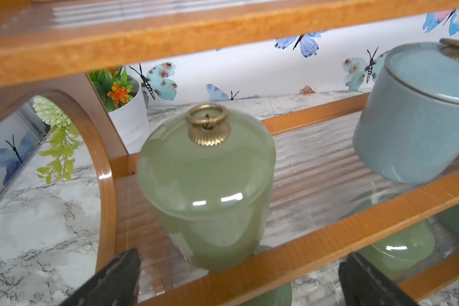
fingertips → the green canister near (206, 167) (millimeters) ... 41
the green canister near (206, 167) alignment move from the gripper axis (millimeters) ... 15 left; 29 up
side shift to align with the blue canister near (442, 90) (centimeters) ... 13.2 right
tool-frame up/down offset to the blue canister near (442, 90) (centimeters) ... 5.2 up
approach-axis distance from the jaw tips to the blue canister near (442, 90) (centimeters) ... 7.4
